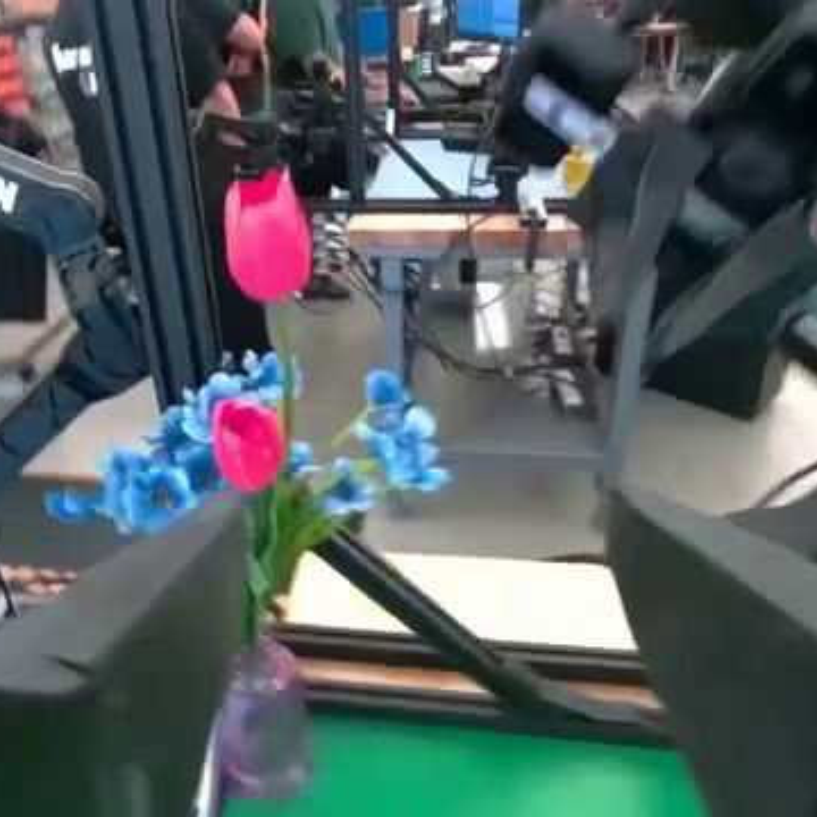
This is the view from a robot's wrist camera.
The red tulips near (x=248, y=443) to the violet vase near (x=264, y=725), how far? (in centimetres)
About 24.6 cm.
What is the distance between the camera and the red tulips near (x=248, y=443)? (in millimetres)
About 323 mm.
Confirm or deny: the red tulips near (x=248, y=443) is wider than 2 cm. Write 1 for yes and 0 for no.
1
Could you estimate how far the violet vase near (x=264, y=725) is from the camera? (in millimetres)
About 477 mm.
